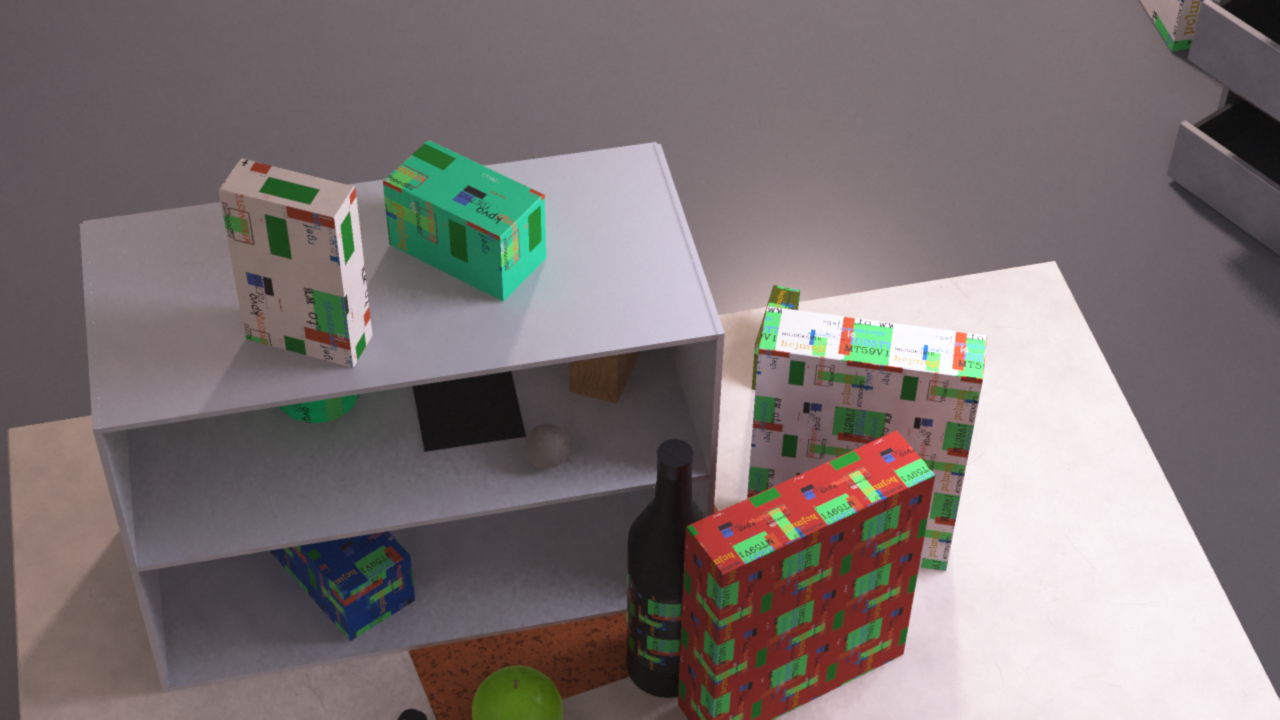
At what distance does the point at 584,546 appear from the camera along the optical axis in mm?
2069

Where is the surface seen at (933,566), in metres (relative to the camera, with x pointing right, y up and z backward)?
(0.281, -0.198, -2.060)

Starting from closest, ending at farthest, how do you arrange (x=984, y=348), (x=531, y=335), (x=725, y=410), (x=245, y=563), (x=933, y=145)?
(x=531, y=335), (x=984, y=348), (x=245, y=563), (x=725, y=410), (x=933, y=145)

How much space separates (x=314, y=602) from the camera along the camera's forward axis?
2.021 metres

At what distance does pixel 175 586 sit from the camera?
203.1 centimetres

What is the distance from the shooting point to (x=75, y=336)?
3.122 metres

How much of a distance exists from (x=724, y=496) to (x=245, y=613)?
47.6 centimetres

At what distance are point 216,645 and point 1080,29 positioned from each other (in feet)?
7.074

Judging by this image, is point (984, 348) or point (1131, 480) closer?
point (984, 348)

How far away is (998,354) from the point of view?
2255mm

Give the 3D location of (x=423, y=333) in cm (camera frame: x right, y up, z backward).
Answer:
(-17.7, 2.2, -176.3)

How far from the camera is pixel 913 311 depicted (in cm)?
229.6

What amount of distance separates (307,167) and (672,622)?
168.1 cm

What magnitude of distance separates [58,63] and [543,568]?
1.849 m

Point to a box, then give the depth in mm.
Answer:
(865, 399), 1904 mm

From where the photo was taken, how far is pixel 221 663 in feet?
6.473

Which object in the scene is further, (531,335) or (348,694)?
(348,694)

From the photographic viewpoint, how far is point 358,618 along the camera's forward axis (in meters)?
1.977
